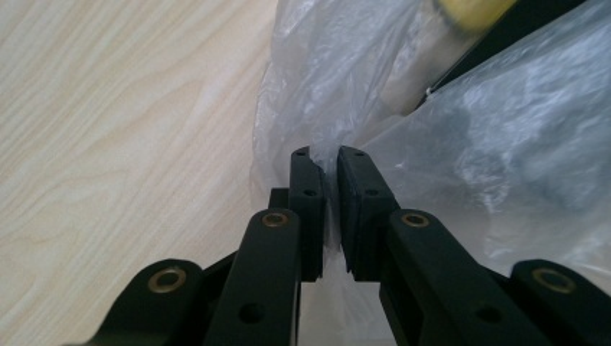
<question>Tell me how far into the scene the plastic bag at (375, 108) sits, measured from the camera. [centimeters] Leave out the unit.</question>
<answer>13.5</answer>
<question>From the camera, how far is point (209, 231) (centimeters)? Leave out the unit.</question>
<answer>14.3</answer>
<question>farther from camera: point (273, 222) than point (59, 107)?</question>
<answer>no</answer>
<question>Work out how far point (463, 100) is from the plastic bag at (375, 108). [centimeters] Leave out the unit.</question>
<answer>3.7</answer>
<question>What is the true 3D distance from point (273, 222) to point (59, 107) (centimeters)? Leave out the unit.</question>
<answer>15.4</answer>
<question>From this vantage point, how far off is point (463, 100) (centimeters)? Leave out the unit.</question>
<answer>13.1</answer>
<question>distance camera point (428, 46)
[centimeters] Leave out the unit.</question>
<answer>13.5</answer>
